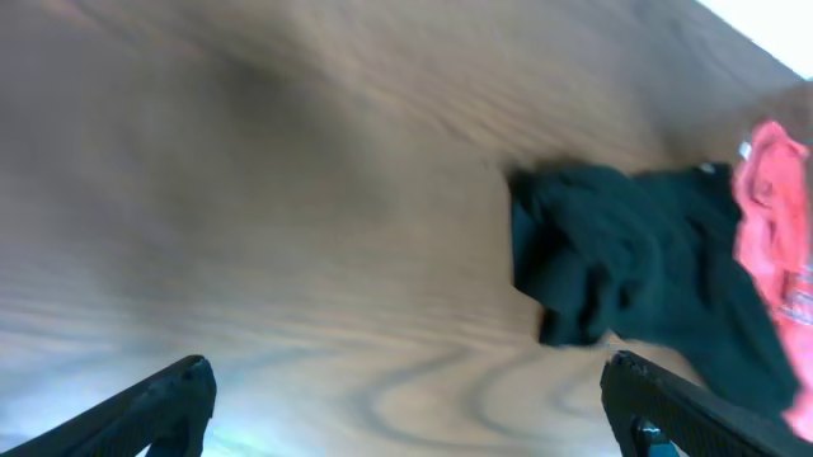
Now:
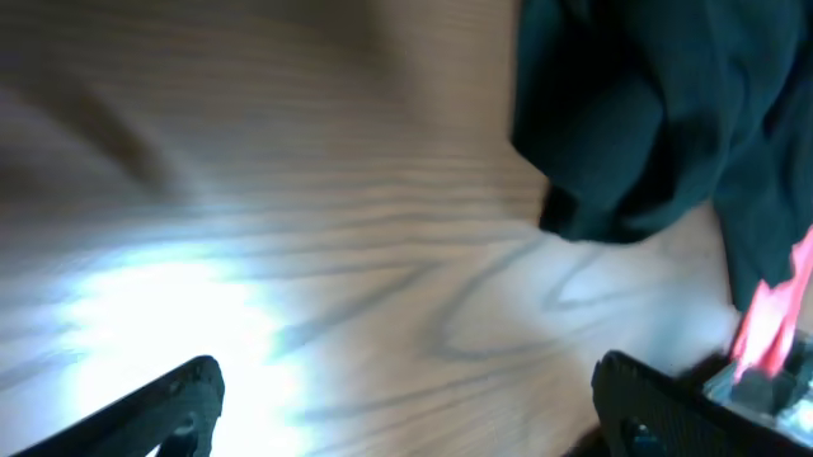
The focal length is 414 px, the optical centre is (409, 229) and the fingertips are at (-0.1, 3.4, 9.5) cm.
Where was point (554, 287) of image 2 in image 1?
[558, 393]
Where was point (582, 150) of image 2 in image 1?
[549, 285]
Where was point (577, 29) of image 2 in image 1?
[541, 229]
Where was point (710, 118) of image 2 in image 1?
[603, 265]
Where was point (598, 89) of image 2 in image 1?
[554, 256]
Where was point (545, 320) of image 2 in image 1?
[555, 418]
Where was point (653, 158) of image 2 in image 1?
[590, 291]
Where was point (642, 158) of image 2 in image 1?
[583, 290]
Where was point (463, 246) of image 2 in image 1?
[489, 343]
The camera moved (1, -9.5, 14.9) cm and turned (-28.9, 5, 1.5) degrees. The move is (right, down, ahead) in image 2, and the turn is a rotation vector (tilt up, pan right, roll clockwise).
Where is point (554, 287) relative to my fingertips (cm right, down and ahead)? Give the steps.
Same point in image 1: (558, 393)
Lens distortion: small
With the camera's turn undone = (558, 393) rotated by (28.9, -5, -1.5) degrees = (511, 172)
Shift in y = 172 - 287 = -115 px
Pixels from centre = 172 - 229 = -57 px
Depth = (focal length * move down - pixels from centre * move ahead) / shift = (414 * (-9.5) - (-57) * 14.9) / (-115) = (-3933 - (-849.3)) / (-115) = -3083.7 / (-115) = 26.8 cm
Right of the camera = (x - centre x) * depth / focal length = (554 - 409) * 26.8 / 414 = 9.4 cm
Down from the camera = (y - centre y) * depth / focal length = (287 - 229) * 26.8 / 414 = 3.8 cm
From the fingertips = (right, down, depth) - fingertips = (9.4, 3.8, 26.8) - (-0.1, 3.4, 9.5) = (9.5, 0.4, 17.3) cm
Would the fingertips close on that exact spot? no
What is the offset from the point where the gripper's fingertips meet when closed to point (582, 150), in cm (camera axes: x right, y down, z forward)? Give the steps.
Same point in image 1: (549, 285)
Lens distortion: small
With the camera's turn undone = (549, 285) rotated by (28.9, -5, -1.5) degrees = (515, 66)
Shift in y = 66 - 150 = -84 px
Pixels from centre = 66 - 229 = -163 px
Depth = (focal length * move down - pixels from centre * move ahead) / shift = (414 * (-9.5) - (-163) * 14.9) / (-84) = (-3933 - (-2428.7)) / (-84) = -1504.3 / (-84) = 17.9 cm
Right of the camera = (x - centre x) * depth / focal length = (582 - 409) * 17.9 / 414 = 7.5 cm
Down from the camera = (y - centre y) * depth / focal length = (150 - 229) * 17.9 / 414 = -3.4 cm
From the fingertips = (right, down, depth) - fingertips = (7.5, -3.4, 17.9) - (-0.1, 3.4, 9.5) = (7.6, -6.8, 8.4) cm
Would the fingertips close on that exact spot? no
